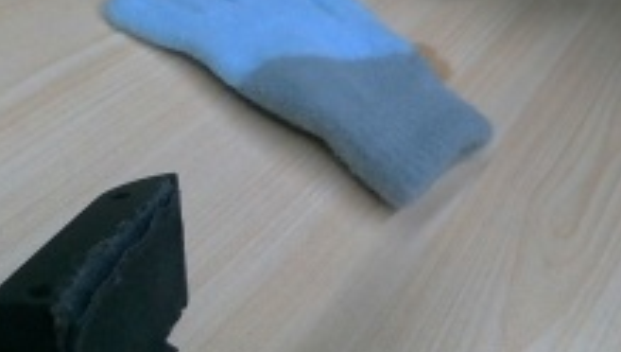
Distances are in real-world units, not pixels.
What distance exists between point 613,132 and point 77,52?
8.11 inches

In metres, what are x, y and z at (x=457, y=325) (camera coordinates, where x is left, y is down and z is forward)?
(-0.042, 0.043, 0.173)

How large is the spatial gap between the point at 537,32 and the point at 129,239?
247 mm

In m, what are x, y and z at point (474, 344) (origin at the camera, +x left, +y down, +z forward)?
(-0.047, 0.048, 0.171)

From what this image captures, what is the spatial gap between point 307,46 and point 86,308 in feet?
0.513

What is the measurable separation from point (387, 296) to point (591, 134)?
12.5 cm

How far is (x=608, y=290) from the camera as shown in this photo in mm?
194

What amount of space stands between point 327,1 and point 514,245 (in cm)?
11.4

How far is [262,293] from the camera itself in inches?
6.51

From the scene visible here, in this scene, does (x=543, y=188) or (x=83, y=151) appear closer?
(x=83, y=151)

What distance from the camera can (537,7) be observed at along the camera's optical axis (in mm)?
289

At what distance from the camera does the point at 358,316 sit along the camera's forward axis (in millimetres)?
168

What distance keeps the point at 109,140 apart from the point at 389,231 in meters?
0.087

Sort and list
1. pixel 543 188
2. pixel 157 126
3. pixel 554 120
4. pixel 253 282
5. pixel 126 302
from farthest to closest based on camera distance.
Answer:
pixel 554 120 > pixel 543 188 > pixel 157 126 > pixel 253 282 > pixel 126 302

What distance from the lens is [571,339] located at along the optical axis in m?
0.179

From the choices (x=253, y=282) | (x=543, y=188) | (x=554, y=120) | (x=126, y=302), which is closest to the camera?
(x=126, y=302)

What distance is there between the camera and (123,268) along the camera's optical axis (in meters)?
0.076

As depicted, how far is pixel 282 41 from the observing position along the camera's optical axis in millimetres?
210

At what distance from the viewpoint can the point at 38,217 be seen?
16.3 centimetres

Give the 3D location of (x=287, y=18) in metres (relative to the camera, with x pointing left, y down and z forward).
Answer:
(0.008, -0.056, 0.219)

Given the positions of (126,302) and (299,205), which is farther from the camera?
(299,205)

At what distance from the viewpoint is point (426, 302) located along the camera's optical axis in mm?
176

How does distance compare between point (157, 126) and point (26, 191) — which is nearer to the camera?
point (26, 191)
